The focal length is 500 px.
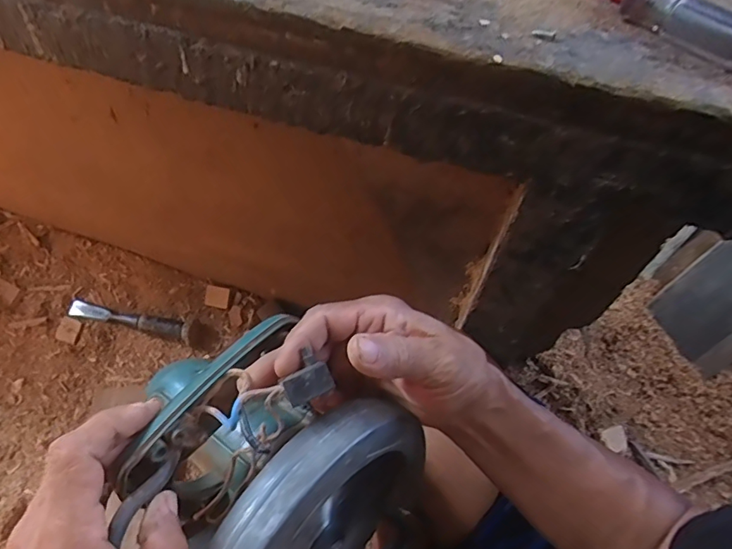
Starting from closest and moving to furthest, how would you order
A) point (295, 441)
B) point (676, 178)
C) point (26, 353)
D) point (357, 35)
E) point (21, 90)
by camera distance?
point (295, 441) < point (357, 35) < point (676, 178) < point (21, 90) < point (26, 353)

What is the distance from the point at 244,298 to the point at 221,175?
0.255m

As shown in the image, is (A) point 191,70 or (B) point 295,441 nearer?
(B) point 295,441

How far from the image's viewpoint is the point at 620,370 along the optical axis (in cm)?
83.4

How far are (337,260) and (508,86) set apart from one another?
16.59 inches

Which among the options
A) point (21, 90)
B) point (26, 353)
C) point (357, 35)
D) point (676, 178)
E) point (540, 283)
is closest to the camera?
point (357, 35)

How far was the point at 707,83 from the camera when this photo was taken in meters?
0.341

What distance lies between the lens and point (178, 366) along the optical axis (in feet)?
1.335

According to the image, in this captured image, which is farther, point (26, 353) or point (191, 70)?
point (26, 353)

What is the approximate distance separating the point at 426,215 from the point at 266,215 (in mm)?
293

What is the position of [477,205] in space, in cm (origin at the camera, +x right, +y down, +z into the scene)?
(9.7, -6.0, 46.8)

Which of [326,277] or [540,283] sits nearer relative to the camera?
[540,283]

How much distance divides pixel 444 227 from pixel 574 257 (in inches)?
4.73

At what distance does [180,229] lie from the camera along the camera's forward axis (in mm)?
762

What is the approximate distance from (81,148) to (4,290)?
36.4cm

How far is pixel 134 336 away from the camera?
2.748 feet

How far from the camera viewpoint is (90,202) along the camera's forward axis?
78.2 centimetres

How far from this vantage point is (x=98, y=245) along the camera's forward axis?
2.869 ft

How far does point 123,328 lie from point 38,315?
154 millimetres

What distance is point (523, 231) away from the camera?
42.3cm

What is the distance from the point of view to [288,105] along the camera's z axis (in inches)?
15.23

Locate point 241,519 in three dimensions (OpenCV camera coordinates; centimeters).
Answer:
(-6.5, 12.7, 24.1)

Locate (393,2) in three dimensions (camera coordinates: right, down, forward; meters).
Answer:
(0.015, -0.178, 0.353)
